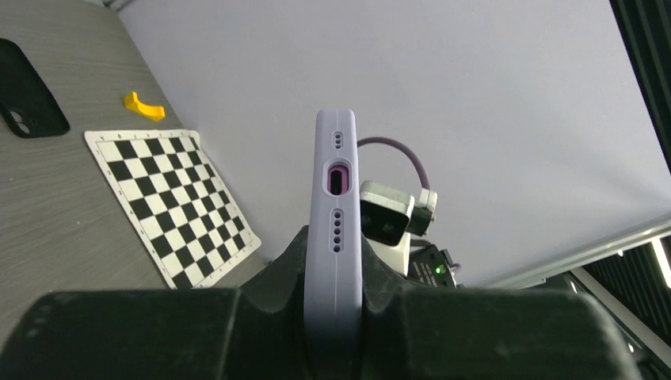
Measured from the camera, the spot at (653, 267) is 354.0 centimeters away.
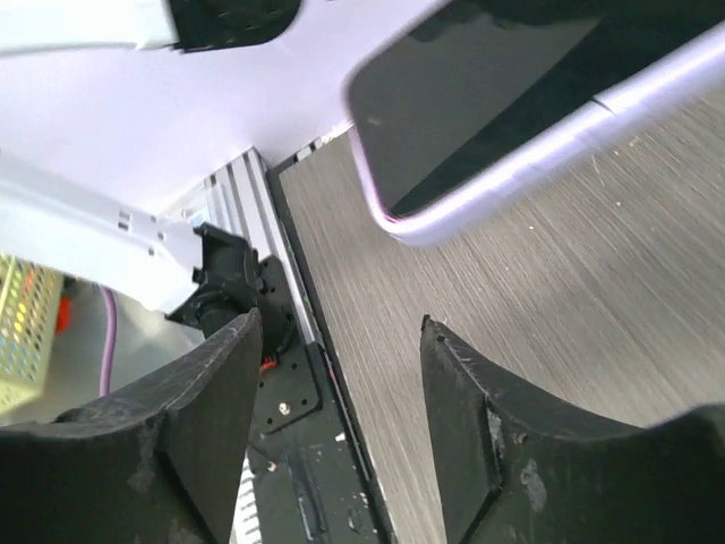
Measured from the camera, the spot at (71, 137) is 60.9 centimeters away.
